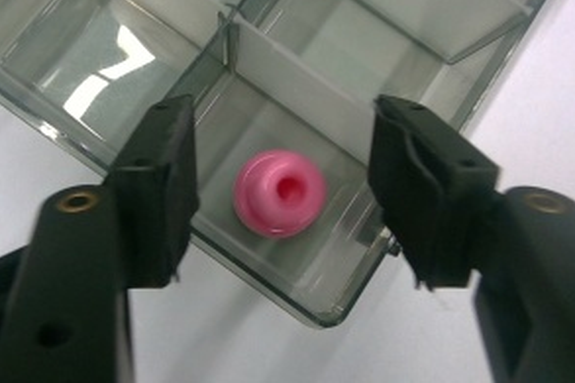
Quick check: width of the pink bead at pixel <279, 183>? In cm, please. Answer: Just about 3 centimeters.
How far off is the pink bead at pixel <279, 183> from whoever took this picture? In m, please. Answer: 0.12 meters or so.
